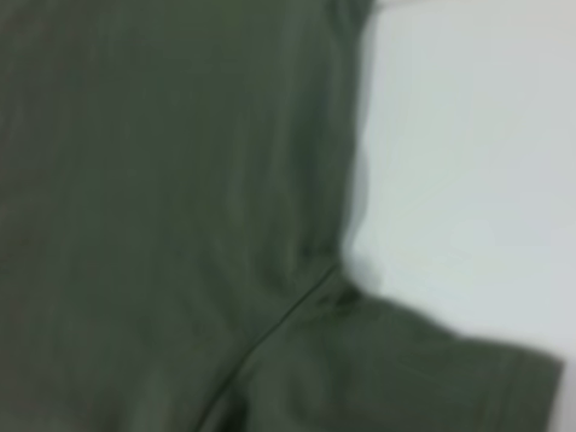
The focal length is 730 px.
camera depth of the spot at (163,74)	15.7 in
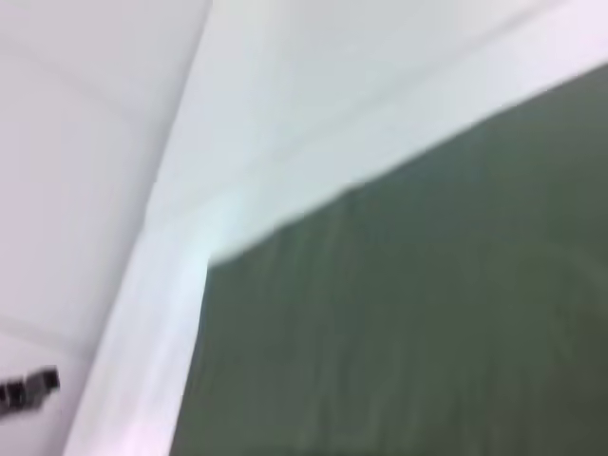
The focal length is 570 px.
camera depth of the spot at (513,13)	16.7 in
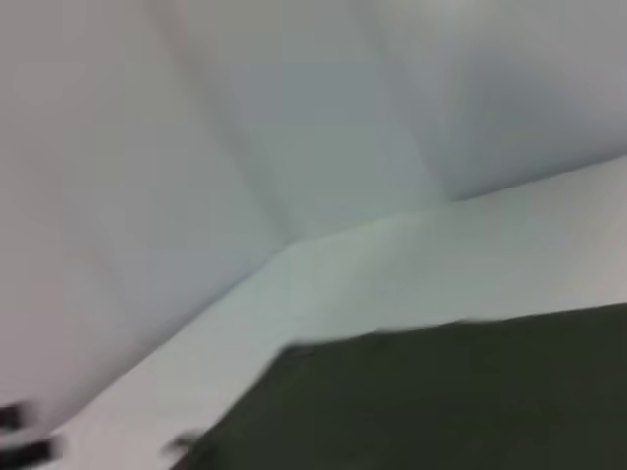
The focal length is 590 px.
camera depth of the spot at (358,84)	39.7 in
